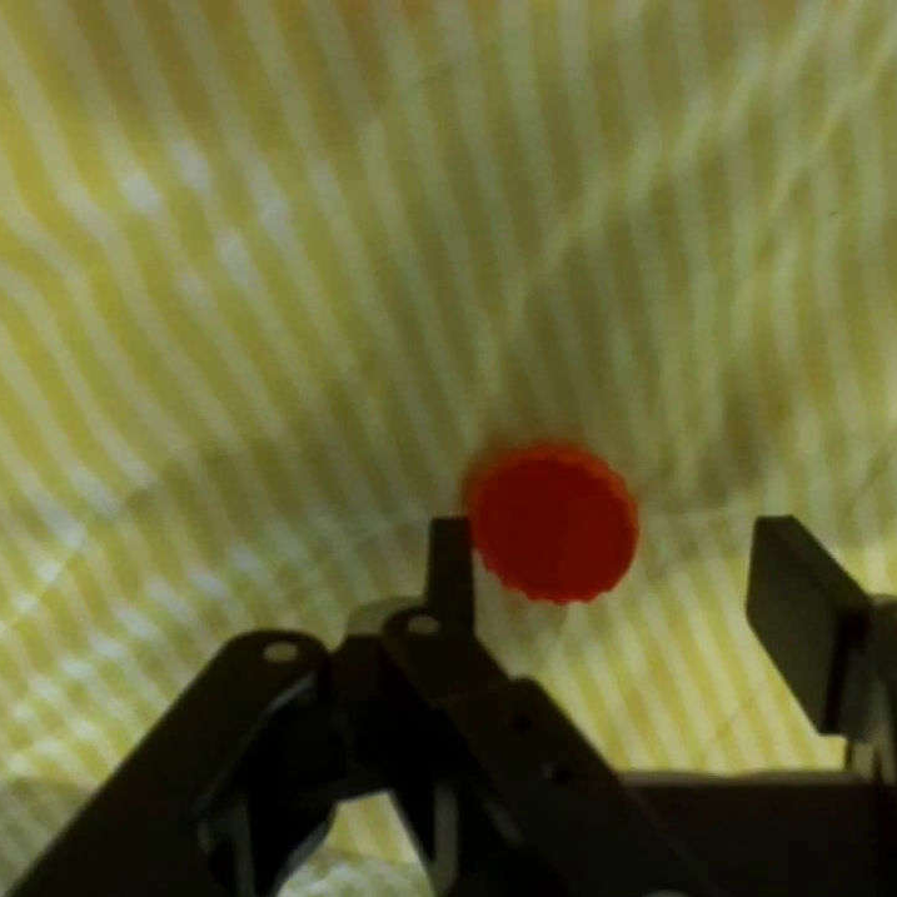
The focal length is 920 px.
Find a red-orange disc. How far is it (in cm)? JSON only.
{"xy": [551, 498], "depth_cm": 16.2}
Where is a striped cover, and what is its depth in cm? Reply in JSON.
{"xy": [133, 273], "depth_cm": 13.9}
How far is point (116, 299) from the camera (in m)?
0.141
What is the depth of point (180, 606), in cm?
17.0
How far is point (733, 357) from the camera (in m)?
0.161
